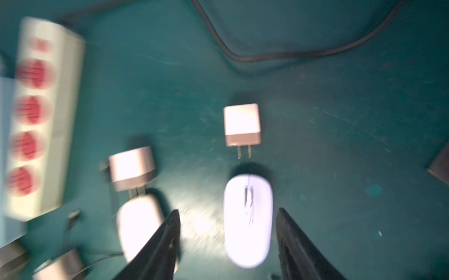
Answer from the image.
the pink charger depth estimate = 18.7 centimeters.
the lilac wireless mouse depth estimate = 18.6 centimeters.
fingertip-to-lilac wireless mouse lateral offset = Right: 2.7 centimeters.
